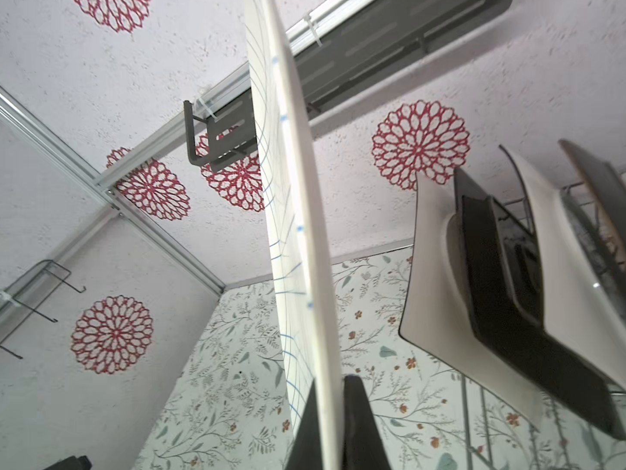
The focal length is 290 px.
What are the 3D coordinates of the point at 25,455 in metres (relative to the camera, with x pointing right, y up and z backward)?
(-0.535, -0.386, -0.609)

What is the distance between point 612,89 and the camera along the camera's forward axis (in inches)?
14.41

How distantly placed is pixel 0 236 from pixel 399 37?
32.26 inches

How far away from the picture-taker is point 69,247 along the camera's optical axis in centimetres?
70.8

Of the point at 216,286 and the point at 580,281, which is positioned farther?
the point at 216,286

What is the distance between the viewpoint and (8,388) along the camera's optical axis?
0.610 meters

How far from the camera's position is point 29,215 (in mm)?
684

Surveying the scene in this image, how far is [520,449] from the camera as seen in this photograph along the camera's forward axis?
304mm

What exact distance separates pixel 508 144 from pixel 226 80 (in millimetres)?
475

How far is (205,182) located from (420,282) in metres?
0.590

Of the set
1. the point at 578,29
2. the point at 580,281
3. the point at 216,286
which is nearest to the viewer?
the point at 580,281

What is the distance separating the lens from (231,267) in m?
0.915

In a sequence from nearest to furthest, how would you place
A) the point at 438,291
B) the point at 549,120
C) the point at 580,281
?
the point at 580,281
the point at 438,291
the point at 549,120

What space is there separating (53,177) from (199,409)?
596 millimetres

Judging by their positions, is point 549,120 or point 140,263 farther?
point 140,263

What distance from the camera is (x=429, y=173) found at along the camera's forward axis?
0.534 metres

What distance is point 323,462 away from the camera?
62 mm

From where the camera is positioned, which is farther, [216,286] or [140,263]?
[216,286]

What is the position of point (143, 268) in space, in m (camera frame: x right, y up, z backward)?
(-0.457, -0.084, -0.843)

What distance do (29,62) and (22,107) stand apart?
0.433 feet

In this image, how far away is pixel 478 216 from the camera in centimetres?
27.6

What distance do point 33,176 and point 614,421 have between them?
103.6 centimetres

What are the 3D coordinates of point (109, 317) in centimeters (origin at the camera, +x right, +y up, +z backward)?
(-48.8, -18.5, -75.8)
